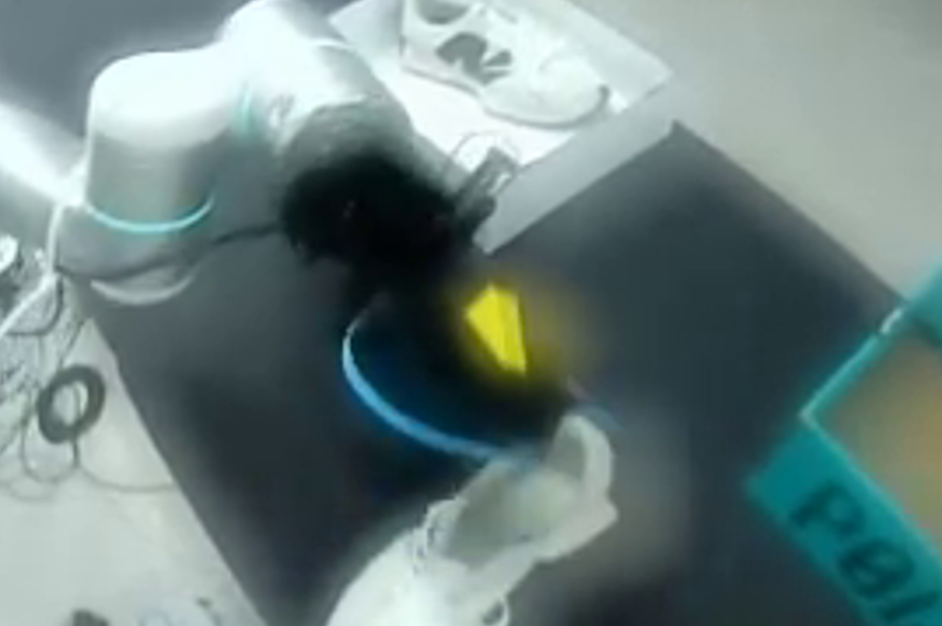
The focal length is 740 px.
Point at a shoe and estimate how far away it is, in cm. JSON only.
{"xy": [414, 617], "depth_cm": 52.9}
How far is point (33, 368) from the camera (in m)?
1.53
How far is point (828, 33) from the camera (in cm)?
216.2
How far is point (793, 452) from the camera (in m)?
0.56
